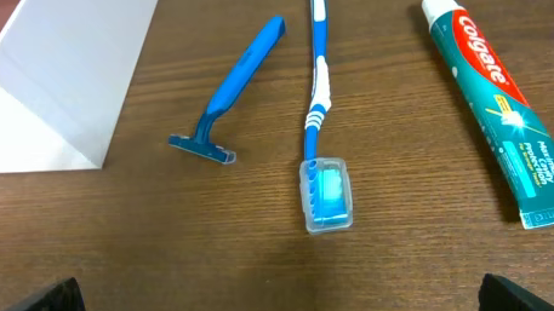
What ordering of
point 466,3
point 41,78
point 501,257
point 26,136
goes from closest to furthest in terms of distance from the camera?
point 501,257
point 41,78
point 26,136
point 466,3

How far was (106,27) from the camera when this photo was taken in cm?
25.3

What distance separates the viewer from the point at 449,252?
177mm

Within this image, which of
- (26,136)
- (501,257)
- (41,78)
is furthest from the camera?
(26,136)

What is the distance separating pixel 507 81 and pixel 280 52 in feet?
0.445

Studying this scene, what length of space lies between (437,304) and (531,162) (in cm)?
7.6

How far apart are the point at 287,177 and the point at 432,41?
0.405ft

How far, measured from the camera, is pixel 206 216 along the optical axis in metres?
0.214

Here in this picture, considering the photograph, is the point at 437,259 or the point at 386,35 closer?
the point at 437,259

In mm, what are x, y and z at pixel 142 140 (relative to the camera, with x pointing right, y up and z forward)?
(-87, 9, 251)

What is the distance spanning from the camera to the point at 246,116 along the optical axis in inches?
9.55

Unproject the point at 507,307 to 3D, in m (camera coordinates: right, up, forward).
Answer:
(0.049, -0.032, 0.083)

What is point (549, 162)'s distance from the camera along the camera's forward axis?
0.575 ft

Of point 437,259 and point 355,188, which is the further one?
point 355,188

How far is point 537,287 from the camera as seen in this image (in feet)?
0.532

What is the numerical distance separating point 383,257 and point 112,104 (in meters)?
0.193

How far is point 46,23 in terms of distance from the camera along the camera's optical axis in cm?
20.3

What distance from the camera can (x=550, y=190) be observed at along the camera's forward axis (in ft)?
0.561

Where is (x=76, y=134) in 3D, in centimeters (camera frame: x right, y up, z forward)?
(-11.6, 1.2, 22.6)

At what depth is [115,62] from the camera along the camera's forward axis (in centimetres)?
26.2

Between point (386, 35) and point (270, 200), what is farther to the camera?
point (386, 35)

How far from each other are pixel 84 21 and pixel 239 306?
0.187 m

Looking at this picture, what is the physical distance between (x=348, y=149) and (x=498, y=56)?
0.339 ft
